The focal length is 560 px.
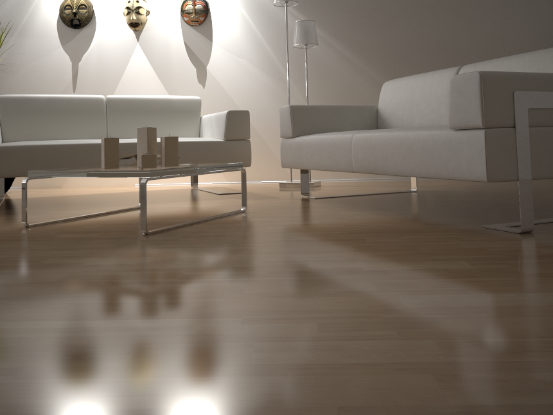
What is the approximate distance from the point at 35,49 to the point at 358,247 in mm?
4254

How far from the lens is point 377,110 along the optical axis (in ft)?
11.9

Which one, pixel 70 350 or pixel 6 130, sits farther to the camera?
pixel 6 130

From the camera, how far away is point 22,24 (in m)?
4.94

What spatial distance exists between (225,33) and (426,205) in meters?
2.76

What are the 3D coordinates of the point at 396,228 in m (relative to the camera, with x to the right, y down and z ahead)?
(0.47, 0.08, 2.24)

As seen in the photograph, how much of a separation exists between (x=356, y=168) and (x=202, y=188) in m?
1.97

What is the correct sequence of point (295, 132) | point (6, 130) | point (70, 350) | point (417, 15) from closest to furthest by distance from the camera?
point (70, 350), point (295, 132), point (6, 130), point (417, 15)

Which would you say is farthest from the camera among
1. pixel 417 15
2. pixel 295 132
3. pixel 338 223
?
pixel 417 15

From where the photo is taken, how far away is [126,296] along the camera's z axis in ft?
4.42

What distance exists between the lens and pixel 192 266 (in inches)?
64.6

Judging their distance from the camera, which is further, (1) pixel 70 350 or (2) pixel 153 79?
(2) pixel 153 79

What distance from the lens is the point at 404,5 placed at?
482 cm

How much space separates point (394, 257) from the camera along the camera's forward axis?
169cm

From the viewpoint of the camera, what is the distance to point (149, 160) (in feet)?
7.96

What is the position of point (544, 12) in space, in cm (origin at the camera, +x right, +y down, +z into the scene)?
(238, -171, 479)

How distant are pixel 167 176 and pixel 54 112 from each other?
201 cm

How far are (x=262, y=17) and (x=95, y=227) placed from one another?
3036 mm

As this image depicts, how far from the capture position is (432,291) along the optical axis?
51.8 inches

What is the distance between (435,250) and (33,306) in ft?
3.74

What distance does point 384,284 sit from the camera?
139 centimetres

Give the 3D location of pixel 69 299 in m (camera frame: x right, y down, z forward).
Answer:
(-0.47, 0.20, 1.34)
